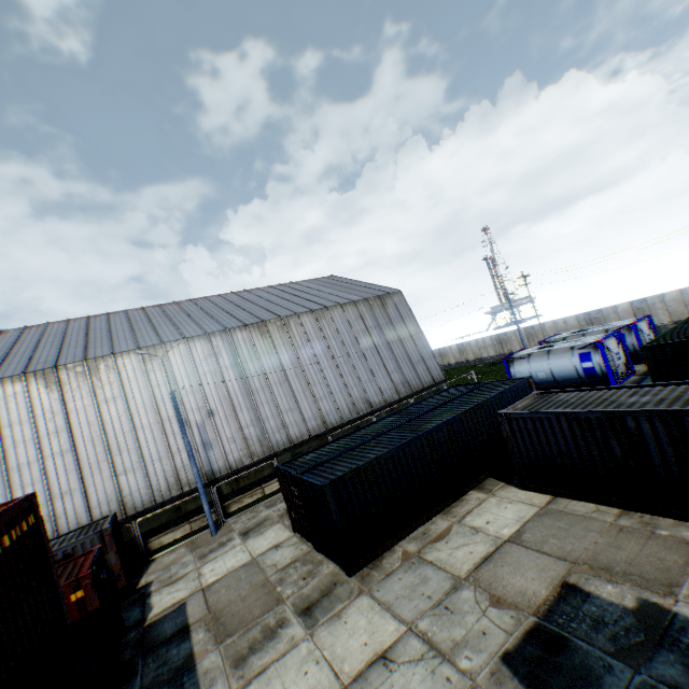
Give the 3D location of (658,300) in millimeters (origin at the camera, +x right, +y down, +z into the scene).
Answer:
(28566, -3969, 31359)

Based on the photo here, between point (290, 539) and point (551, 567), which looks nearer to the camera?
point (551, 567)

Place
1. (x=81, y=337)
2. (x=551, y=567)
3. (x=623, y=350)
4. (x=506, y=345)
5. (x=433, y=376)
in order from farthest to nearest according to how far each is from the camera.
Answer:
(x=506, y=345), (x=433, y=376), (x=81, y=337), (x=623, y=350), (x=551, y=567)

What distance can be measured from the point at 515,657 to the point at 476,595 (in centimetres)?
181

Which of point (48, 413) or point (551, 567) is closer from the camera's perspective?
point (551, 567)

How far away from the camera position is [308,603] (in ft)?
34.0

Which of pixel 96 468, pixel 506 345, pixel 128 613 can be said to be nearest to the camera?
pixel 128 613

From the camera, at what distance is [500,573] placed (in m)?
9.16

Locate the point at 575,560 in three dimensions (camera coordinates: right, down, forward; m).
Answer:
(5.89, 5.51, 8.79)

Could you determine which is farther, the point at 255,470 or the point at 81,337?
the point at 81,337

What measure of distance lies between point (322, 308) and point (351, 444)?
16222 mm

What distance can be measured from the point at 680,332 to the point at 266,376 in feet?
78.4

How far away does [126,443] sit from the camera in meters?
20.3

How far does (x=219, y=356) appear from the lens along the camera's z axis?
24.5m

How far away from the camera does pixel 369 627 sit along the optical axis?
8750mm

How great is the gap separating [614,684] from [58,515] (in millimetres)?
23041

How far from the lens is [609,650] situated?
6426mm

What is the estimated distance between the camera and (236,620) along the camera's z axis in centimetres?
1063

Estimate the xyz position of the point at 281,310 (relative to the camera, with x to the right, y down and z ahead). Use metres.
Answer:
(-5.41, -2.91, 29.58)

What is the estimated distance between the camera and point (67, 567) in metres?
11.4

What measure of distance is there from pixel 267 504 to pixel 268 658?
37.7ft

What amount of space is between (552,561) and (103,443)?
2216 centimetres

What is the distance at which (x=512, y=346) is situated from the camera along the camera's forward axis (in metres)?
44.4
